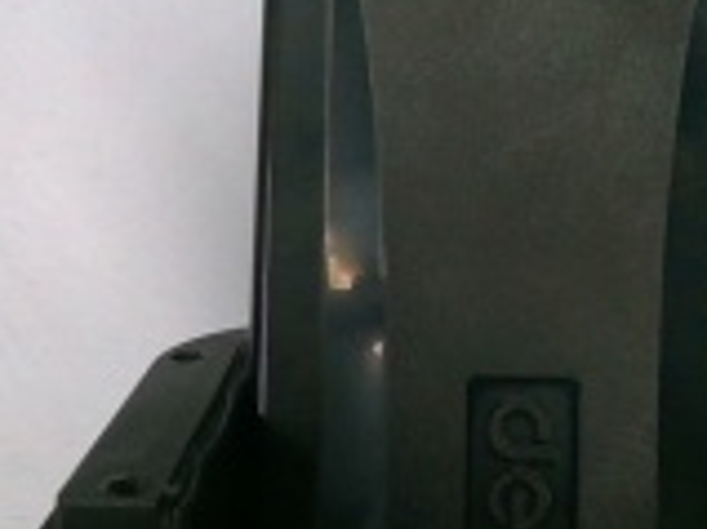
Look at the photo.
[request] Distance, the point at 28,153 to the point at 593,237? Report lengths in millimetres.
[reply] 105 millimetres.
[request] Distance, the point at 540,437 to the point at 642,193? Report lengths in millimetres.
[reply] 22 millimetres.
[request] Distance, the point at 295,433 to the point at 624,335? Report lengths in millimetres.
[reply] 28 millimetres.
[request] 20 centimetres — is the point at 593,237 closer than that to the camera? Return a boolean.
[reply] True
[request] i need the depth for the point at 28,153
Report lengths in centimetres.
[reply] 15.4 centimetres.
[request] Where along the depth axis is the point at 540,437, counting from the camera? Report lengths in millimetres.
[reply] 76 millimetres.
